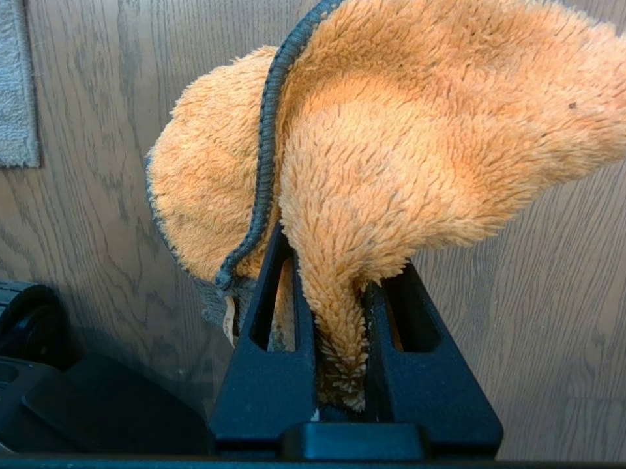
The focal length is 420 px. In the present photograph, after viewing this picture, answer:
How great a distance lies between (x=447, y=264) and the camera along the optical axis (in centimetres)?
50.3

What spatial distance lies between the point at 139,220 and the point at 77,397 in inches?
8.09

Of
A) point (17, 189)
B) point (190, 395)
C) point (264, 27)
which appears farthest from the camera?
point (190, 395)

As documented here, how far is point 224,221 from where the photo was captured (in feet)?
0.418

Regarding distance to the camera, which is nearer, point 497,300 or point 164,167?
point 164,167

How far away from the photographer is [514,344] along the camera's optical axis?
0.539 meters

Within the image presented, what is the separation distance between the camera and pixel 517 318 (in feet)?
1.729

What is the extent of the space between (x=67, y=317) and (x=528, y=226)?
574 mm

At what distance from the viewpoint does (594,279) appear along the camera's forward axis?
0.506 m

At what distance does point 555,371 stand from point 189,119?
1.933ft

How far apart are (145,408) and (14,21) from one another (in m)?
0.428

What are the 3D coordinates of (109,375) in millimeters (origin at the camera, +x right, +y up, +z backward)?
(-227, -157, -457)

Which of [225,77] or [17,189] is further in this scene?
[17,189]

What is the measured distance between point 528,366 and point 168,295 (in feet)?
1.538

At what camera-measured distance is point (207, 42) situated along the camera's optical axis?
1.386 ft

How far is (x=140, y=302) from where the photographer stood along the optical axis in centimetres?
51.5

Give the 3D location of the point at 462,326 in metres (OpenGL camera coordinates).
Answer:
(0.187, -0.115, -0.531)

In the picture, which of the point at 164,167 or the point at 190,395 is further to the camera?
the point at 190,395

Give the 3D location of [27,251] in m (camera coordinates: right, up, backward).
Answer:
(-0.350, -0.021, -0.495)

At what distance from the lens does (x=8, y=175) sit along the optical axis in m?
0.466

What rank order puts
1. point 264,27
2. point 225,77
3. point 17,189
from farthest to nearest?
point 17,189, point 264,27, point 225,77

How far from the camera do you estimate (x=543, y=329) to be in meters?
0.530

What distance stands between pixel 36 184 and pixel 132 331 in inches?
8.33
